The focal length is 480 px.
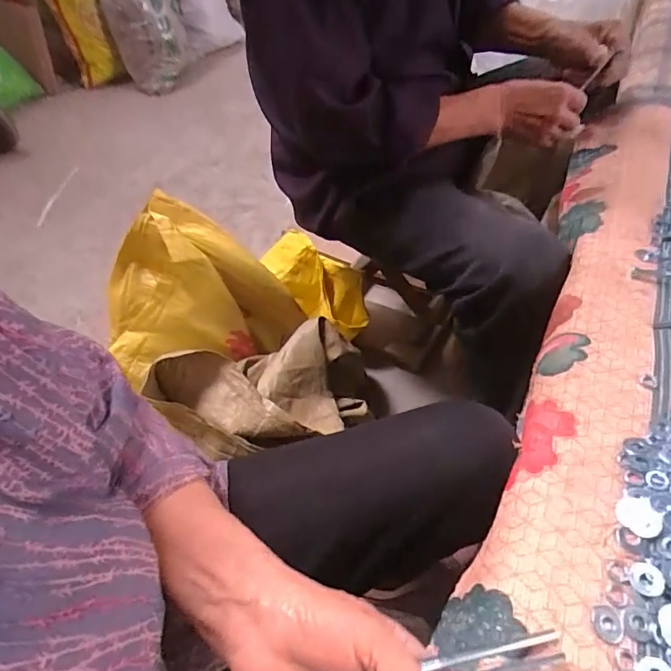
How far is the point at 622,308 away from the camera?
1.499ft

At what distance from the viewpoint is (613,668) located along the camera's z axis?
11.08 inches

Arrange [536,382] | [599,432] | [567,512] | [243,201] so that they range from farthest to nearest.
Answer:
[243,201] > [536,382] > [599,432] > [567,512]

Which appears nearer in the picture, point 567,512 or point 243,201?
point 567,512

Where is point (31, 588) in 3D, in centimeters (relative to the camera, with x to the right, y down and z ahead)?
(-13.5, 11.2, 21.1)

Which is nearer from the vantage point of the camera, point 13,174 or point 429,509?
point 429,509

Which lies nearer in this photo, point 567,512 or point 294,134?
point 567,512

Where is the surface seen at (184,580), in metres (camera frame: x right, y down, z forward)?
(-0.092, 0.149, 0.290)

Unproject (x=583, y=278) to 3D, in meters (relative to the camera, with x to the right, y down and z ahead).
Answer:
(0.262, -0.060, 0.502)

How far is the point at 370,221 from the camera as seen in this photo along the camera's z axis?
0.735 metres

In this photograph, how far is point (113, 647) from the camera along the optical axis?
23.4 cm

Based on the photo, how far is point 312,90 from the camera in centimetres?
65.5

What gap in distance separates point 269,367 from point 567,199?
0.510 m

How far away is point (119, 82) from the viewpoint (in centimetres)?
209.6

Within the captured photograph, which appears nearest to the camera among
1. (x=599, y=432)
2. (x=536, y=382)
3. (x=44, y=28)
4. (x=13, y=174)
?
(x=599, y=432)

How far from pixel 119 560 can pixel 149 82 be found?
88.92 inches

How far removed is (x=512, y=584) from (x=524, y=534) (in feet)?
0.115

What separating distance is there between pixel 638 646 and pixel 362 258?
102.6cm

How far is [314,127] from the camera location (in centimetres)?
70.5

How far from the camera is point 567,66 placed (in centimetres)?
82.6

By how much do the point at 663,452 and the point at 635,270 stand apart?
211 millimetres

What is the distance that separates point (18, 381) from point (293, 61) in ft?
1.929

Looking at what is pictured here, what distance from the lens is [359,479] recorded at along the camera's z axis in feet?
1.370
